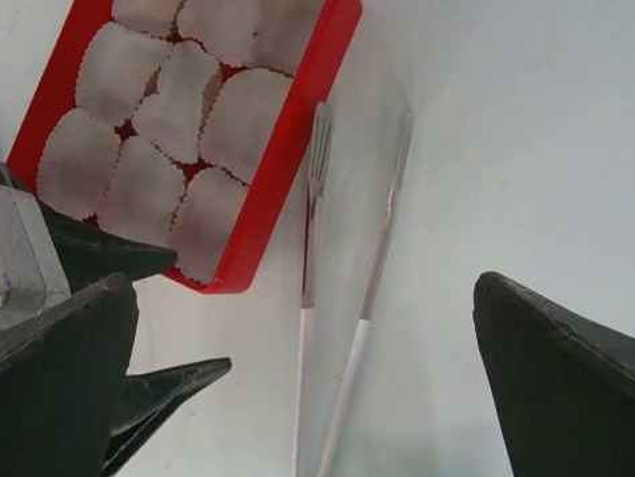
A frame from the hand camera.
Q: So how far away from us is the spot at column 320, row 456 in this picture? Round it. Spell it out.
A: Forty-two centimetres.
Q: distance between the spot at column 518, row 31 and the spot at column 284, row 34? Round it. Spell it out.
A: Seventeen centimetres.
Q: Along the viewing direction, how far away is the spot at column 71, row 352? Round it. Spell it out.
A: Eleven centimetres.
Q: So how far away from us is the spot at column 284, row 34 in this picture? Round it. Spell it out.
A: Forty-three centimetres.
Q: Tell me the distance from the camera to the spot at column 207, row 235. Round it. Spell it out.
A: Forty-four centimetres.
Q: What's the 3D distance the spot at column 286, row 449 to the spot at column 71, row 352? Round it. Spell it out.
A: Thirty-four centimetres.
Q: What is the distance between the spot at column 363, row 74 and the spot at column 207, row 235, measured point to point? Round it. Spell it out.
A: Seventeen centimetres.
